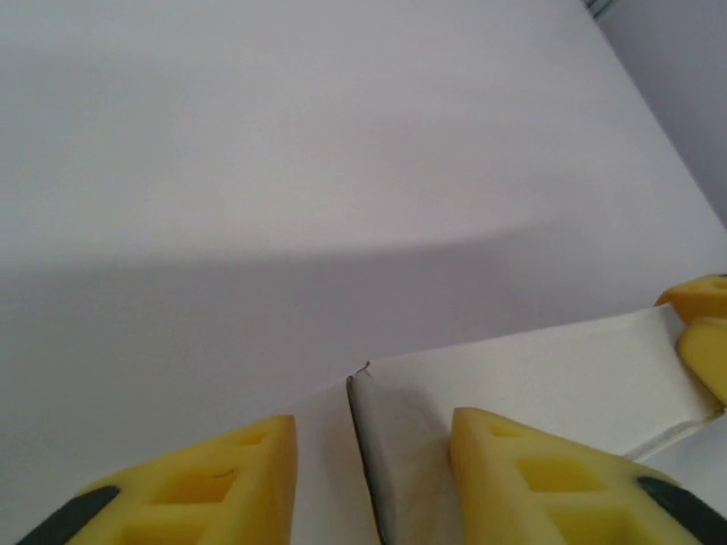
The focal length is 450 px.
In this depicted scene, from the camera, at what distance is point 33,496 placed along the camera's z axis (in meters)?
0.131

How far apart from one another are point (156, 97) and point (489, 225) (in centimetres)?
21.7

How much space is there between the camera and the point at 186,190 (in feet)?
0.648

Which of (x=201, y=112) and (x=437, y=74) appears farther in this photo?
(x=437, y=74)

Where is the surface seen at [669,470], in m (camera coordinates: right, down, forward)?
(0.214, 0.137, 0.305)

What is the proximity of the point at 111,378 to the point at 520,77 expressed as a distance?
0.441 m

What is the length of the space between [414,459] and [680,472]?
1.055ft

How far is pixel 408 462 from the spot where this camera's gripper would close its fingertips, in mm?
10

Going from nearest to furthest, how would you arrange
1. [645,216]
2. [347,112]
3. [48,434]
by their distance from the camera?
[48,434] → [347,112] → [645,216]

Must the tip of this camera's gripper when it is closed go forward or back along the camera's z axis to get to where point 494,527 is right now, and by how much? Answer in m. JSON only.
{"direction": "back", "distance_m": 0.027}

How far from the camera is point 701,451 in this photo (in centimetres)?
33.6

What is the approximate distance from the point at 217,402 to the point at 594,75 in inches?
24.23

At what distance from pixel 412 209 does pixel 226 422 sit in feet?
0.541

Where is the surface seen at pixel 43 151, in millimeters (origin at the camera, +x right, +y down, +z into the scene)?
(-123, -47, 171)

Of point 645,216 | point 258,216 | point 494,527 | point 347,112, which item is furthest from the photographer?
point 645,216

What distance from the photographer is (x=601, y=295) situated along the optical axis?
352 millimetres

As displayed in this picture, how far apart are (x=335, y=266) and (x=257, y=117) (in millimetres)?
91

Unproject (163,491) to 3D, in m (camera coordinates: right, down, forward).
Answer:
(-0.030, 0.033, 0.067)

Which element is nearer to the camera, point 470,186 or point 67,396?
point 67,396

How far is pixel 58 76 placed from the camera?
0.186 meters

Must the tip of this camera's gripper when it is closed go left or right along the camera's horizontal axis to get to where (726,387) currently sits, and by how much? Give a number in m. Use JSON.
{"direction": "right", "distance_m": 0.119}

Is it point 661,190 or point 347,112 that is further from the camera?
point 661,190

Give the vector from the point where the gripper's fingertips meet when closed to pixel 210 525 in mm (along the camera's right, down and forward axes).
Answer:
(-21, -2, -37)

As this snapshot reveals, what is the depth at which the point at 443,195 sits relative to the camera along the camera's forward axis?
0.295 meters

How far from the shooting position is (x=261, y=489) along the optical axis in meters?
0.068

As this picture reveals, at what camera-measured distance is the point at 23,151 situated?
0.167 m

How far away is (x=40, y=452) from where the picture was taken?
13.5 centimetres
